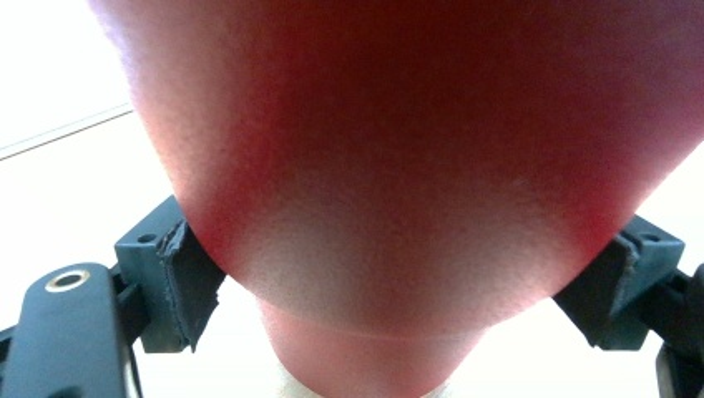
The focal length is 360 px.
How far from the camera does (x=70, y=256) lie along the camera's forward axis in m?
0.146

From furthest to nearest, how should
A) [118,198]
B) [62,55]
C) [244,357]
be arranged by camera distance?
1. [62,55]
2. [118,198]
3. [244,357]

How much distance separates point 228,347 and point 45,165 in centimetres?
14.2

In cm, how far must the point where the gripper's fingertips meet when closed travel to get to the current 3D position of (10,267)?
15.0

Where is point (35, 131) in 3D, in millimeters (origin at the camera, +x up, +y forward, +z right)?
(38, 198, -176)

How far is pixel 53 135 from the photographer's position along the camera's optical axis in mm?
197

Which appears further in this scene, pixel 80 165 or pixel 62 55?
pixel 62 55

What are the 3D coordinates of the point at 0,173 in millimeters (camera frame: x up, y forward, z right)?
(13, 175, -172)

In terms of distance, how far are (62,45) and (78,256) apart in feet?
0.713

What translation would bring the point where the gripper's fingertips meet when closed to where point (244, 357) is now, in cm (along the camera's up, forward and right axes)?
(-5.2, 1.0, -4.6)

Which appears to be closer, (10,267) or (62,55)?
(10,267)

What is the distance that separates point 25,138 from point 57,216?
0.072 meters

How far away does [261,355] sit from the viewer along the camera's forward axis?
0.401 feet

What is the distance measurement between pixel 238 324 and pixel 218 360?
0.013 meters

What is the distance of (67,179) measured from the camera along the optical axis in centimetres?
17.3

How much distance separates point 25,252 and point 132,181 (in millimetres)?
49

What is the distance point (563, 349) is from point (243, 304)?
0.380 ft

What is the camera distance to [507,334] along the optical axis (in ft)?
0.422

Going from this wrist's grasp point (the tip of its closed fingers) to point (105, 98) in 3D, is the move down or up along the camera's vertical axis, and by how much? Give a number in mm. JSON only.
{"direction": "up", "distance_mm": 64}

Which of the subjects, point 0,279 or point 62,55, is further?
point 62,55

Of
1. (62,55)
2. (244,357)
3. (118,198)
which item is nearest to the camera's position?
(244,357)

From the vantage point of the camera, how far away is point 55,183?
0.171 metres

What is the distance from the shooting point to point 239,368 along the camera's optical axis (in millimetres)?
119

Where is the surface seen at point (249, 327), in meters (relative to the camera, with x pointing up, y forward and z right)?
(-0.046, 0.129, -0.037)

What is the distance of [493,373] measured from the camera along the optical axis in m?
0.119

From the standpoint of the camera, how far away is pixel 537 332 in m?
0.129
